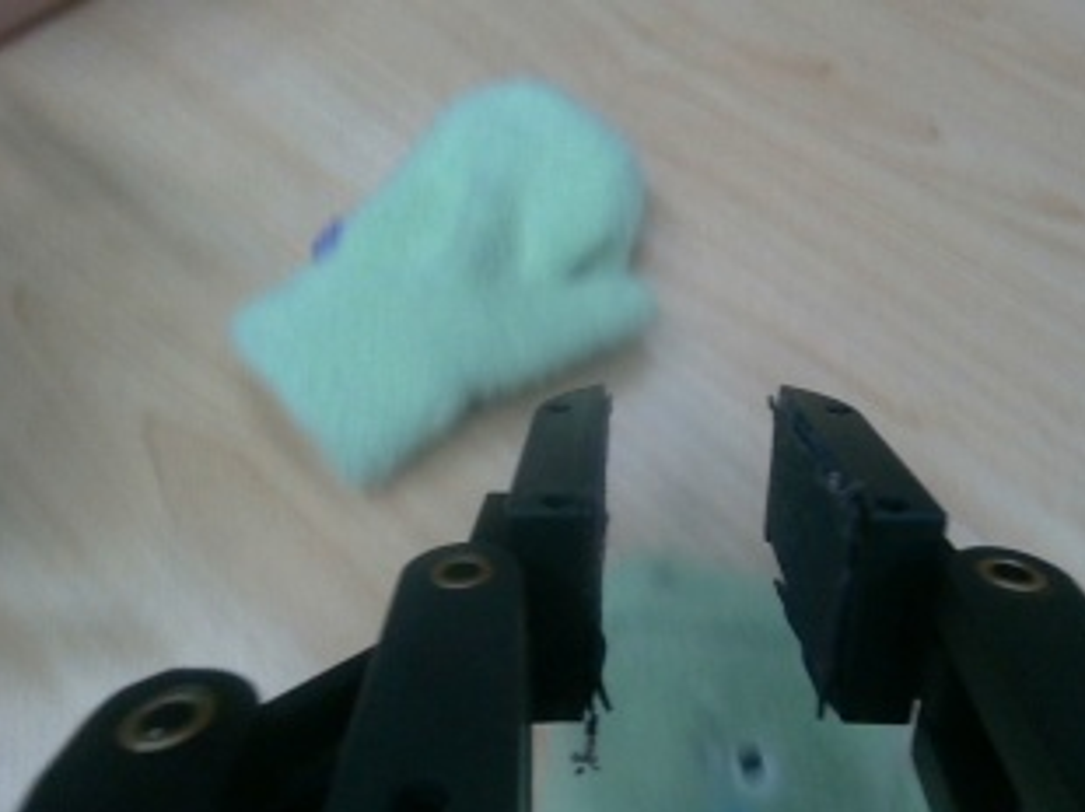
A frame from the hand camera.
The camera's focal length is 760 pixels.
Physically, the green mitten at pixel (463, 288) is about 4 inches in length.
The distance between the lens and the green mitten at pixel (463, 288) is 7 inches.
